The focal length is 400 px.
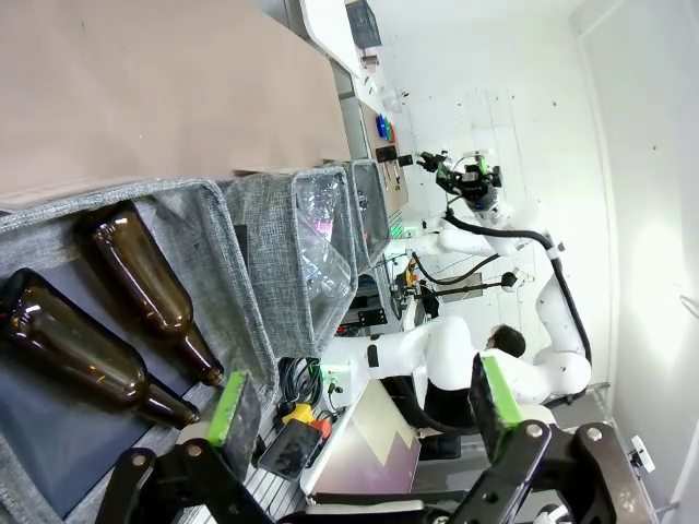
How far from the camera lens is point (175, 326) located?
0.289 metres

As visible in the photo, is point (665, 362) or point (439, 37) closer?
point (665, 362)

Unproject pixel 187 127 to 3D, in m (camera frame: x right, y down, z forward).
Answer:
(-0.189, -0.164, 0.415)

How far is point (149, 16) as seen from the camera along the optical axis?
0.345 meters

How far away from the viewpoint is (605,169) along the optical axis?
2842mm

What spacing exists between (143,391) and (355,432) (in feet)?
2.790

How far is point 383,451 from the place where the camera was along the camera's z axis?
111.8 centimetres

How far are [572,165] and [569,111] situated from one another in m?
0.465

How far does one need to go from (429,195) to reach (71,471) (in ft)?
11.225

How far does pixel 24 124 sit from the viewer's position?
209 mm

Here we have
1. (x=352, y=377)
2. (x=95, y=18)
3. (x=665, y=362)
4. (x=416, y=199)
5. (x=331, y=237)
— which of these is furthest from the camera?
(x=416, y=199)

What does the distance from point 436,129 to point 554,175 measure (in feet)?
3.601

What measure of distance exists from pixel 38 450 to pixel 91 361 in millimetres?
81

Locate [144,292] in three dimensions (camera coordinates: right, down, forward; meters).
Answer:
(-0.151, 0.018, 0.265)

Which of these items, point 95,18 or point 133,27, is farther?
point 133,27

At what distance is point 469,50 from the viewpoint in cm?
284.6

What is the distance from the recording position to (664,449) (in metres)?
2.185

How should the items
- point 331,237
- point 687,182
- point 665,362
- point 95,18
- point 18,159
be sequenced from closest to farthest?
point 18,159, point 95,18, point 331,237, point 687,182, point 665,362

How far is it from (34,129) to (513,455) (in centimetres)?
34.4

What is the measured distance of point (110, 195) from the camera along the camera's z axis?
0.678 ft

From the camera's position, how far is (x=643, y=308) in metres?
2.585

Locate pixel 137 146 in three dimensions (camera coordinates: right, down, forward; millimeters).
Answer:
(-205, -117, 333)

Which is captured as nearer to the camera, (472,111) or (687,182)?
(687,182)
